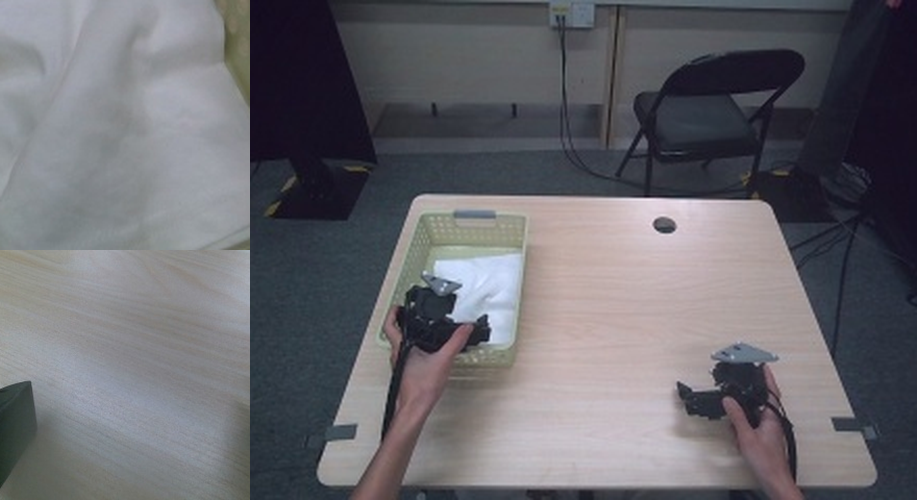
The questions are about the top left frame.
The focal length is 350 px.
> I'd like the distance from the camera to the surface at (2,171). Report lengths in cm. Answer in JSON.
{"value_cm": 16.0}
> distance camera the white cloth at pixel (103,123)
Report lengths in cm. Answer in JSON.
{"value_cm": 15.2}
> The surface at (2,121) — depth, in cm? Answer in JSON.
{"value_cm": 16.4}
